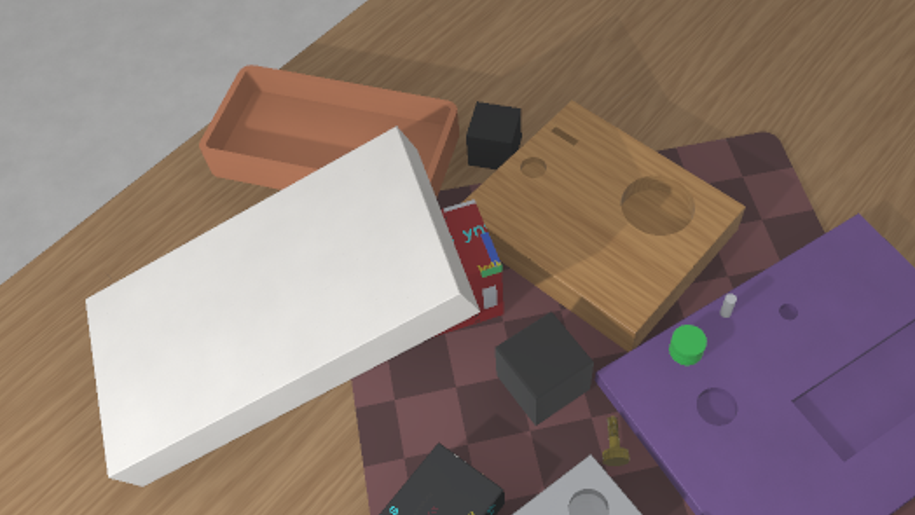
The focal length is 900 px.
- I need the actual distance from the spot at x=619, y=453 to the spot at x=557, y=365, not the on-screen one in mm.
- 57 millimeters
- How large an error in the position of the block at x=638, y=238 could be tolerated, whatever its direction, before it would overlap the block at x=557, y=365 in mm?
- 24 millimeters
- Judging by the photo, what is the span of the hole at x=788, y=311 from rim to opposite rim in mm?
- 11 millimeters
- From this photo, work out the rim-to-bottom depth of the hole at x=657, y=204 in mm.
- 15 millimeters
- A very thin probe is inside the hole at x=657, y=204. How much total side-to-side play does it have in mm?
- 46 millimeters
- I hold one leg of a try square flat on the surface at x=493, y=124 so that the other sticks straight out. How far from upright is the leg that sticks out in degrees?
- 0°
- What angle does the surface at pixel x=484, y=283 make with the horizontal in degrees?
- 90°
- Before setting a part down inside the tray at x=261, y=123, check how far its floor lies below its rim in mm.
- 21 millimeters
